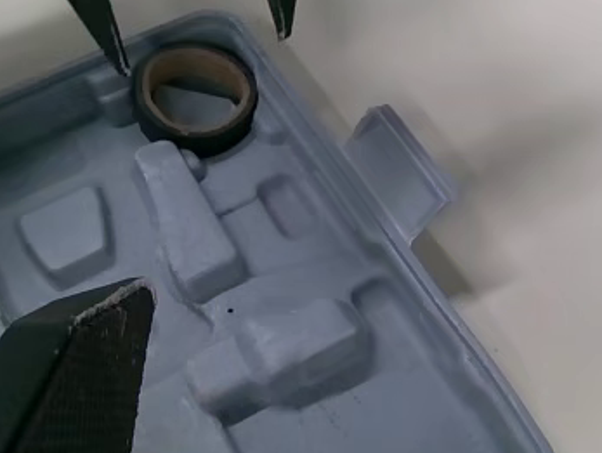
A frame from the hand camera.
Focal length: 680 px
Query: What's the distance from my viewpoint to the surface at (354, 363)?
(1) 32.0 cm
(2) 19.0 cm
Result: (2)
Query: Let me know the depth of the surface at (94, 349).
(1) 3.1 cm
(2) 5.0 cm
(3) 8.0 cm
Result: (3)
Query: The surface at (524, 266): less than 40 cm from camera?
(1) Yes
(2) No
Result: (1)
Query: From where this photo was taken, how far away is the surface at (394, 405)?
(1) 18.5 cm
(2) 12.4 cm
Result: (1)
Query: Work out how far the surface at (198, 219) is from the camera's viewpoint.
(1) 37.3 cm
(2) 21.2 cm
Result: (2)
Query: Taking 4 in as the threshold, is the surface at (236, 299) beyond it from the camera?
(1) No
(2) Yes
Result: (2)
